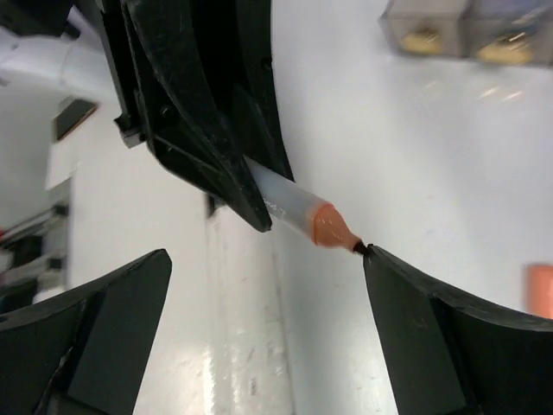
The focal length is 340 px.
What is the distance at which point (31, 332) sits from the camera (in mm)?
66

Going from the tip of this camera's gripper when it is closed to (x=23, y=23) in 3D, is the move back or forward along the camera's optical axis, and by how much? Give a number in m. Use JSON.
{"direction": "forward", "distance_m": 0.063}

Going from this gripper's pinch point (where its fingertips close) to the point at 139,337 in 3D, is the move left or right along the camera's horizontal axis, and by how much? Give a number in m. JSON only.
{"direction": "left", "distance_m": 0.042}

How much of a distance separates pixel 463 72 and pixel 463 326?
1.192ft

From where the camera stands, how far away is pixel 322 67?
0.451m

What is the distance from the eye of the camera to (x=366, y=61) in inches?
16.42

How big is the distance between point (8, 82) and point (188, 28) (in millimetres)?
391

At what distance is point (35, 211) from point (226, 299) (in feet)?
2.500

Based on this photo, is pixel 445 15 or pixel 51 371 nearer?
pixel 51 371

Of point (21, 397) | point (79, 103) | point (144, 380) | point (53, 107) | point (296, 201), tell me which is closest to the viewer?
point (21, 397)

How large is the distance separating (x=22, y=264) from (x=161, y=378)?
0.572m

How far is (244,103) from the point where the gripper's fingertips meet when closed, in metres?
0.077

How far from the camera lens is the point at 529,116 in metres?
0.312

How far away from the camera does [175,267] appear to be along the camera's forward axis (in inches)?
20.47

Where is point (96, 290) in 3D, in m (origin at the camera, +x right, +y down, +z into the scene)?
(-0.051, 0.023, 0.095)

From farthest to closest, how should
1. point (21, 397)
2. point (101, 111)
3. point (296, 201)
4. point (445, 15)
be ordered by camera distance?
1. point (101, 111)
2. point (445, 15)
3. point (296, 201)
4. point (21, 397)

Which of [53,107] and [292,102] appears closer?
[292,102]

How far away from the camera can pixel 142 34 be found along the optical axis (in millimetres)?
128

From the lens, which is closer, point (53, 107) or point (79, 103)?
point (79, 103)

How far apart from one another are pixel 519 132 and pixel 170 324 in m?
0.488

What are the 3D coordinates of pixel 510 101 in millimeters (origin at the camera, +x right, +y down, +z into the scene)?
(222, -104, 323)

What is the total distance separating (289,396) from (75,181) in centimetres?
65.1

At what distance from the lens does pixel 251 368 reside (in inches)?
16.14

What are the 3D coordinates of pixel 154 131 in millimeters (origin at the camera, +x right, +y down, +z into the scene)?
(-66, -42, 182)

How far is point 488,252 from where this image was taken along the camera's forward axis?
306 millimetres

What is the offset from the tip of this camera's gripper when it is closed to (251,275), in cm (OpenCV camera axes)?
(-2.9, 6.5, 29.1)

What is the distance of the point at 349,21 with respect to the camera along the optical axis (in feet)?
1.455
